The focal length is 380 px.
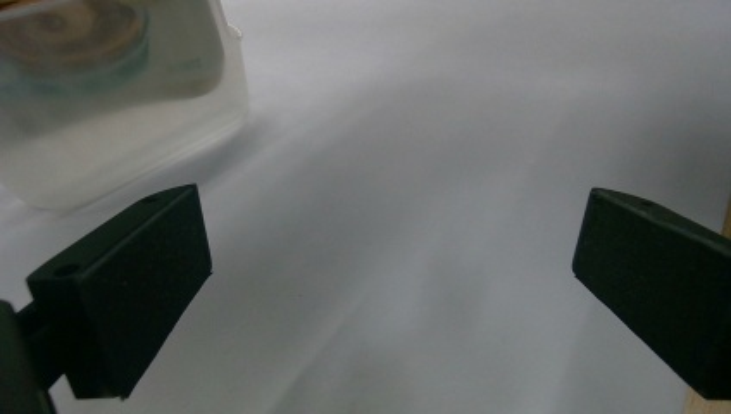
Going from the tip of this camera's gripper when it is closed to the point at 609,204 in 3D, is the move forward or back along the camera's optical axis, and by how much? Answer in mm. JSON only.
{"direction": "back", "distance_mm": 35}

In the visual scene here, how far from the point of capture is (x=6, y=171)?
17.1cm

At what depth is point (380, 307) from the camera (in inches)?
6.03

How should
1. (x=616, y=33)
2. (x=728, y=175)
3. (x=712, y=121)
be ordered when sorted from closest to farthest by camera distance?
(x=728, y=175) < (x=712, y=121) < (x=616, y=33)

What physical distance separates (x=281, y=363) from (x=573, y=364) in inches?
4.22

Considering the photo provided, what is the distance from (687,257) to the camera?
6.1cm

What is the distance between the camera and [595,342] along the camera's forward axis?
0.465 ft

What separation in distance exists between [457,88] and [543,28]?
13.4 centimetres

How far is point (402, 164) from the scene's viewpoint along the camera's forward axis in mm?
213

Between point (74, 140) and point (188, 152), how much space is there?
2.23 inches

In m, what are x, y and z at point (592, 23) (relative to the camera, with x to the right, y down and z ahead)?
(0.205, -0.167, 0.336)

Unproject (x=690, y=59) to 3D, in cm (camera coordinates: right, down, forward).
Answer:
(25.3, -11.5, 28.9)

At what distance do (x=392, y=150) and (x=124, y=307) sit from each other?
0.574 feet

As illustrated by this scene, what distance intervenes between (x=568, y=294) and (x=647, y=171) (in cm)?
10.4

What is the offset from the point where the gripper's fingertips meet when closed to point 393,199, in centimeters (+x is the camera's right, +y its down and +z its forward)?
(0.5, -0.6, 8.4)

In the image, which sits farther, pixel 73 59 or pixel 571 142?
pixel 571 142

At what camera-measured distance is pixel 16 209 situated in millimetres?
195

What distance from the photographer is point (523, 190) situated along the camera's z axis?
19.7cm

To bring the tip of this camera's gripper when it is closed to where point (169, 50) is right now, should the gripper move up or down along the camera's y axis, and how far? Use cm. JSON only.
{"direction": "up", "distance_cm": 8.1}

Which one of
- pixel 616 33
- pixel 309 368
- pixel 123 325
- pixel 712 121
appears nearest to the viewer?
pixel 123 325

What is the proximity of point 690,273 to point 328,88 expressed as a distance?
24.6cm

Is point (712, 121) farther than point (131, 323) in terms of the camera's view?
Yes

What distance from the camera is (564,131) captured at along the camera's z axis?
231 mm

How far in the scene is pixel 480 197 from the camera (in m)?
0.195

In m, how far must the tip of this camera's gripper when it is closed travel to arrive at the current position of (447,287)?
0.063

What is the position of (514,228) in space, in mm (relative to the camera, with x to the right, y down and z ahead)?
(72, 10, 180)

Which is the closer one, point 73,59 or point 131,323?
point 131,323
